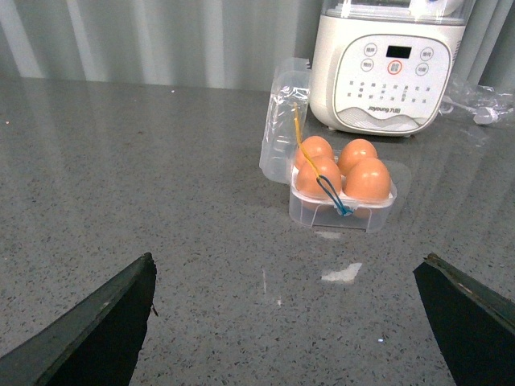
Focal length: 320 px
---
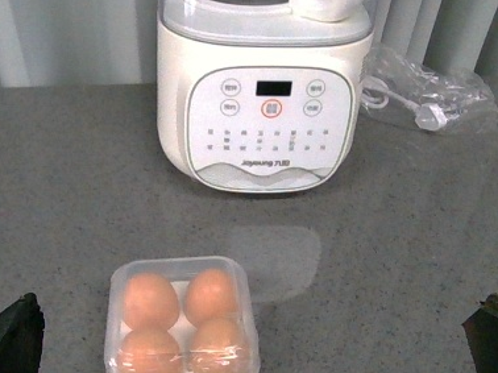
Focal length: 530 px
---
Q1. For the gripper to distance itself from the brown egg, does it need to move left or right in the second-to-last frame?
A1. left

